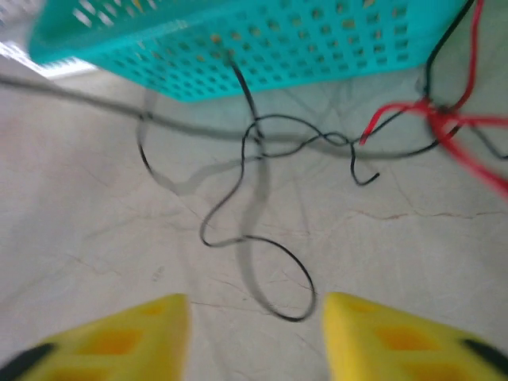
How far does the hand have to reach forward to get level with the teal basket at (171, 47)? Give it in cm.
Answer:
11.6 cm or so.
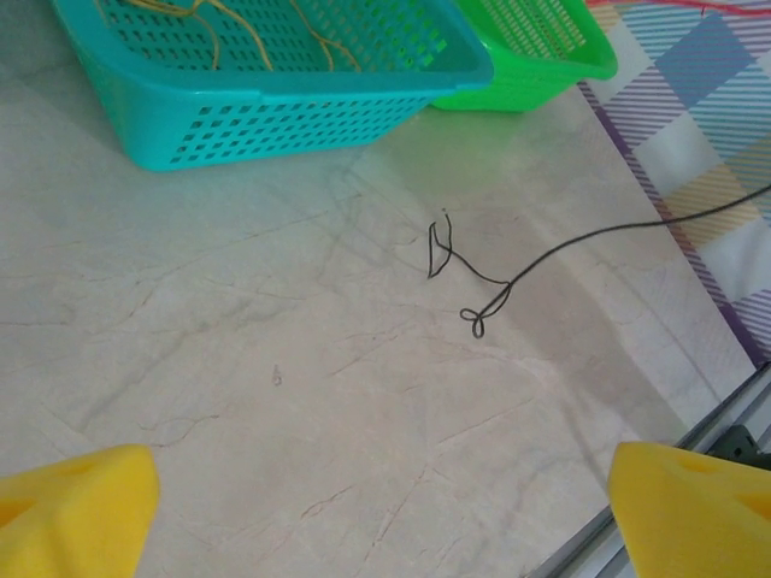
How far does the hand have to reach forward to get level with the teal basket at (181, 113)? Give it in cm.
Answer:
16.4 cm or so.
